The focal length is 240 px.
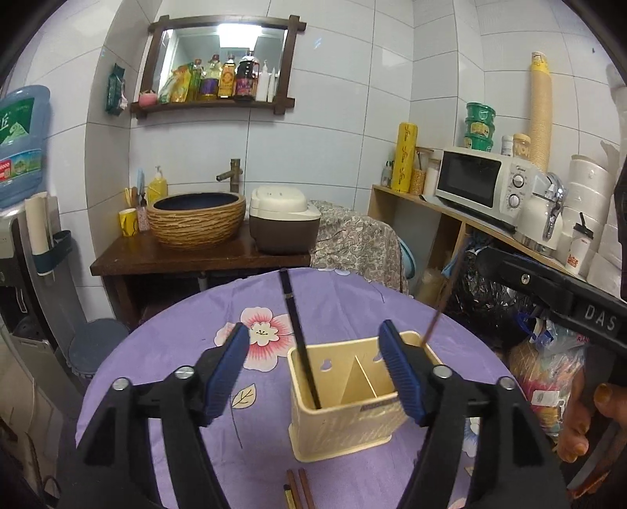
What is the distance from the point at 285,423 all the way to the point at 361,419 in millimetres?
144

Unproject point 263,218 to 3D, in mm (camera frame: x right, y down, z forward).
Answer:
(-147, -129, 680)

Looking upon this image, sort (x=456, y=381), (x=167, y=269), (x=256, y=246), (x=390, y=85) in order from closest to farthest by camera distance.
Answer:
(x=456, y=381), (x=167, y=269), (x=256, y=246), (x=390, y=85)

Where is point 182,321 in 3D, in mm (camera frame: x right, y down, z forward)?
(-258, 115, 410)

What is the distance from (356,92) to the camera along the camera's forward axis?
1.00 m

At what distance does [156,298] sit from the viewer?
0.85m

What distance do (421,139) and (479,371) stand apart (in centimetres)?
117.6

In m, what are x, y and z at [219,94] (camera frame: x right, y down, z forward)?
(-0.394, -0.702, 0.763)

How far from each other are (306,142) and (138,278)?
37.75 inches

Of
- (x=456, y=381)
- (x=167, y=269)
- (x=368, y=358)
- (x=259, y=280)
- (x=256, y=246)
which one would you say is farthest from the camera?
(x=256, y=246)

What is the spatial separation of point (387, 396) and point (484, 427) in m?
0.12

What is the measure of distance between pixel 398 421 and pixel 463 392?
7.92 inches

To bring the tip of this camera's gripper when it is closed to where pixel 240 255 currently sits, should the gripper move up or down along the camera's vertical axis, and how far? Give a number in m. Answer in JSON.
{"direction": "up", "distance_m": 0.057}

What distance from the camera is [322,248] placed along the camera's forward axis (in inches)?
32.89

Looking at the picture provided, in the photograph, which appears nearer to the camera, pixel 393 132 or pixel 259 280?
pixel 259 280

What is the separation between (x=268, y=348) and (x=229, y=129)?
37.81 inches

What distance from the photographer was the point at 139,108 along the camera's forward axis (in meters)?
0.65

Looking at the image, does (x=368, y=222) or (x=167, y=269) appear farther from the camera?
(x=368, y=222)

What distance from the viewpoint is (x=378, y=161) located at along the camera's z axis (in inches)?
47.73

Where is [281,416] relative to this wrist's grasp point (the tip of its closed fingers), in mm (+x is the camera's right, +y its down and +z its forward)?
(-44, 174, 145)

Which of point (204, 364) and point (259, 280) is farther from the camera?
point (259, 280)

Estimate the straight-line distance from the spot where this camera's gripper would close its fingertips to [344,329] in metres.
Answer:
0.34

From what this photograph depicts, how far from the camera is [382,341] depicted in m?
0.11

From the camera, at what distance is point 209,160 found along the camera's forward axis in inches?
37.29

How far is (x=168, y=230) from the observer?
25.33 inches

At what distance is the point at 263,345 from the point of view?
39.4 cm

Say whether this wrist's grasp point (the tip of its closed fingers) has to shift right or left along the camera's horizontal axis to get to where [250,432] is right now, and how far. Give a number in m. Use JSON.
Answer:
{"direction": "left", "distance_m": 0.081}
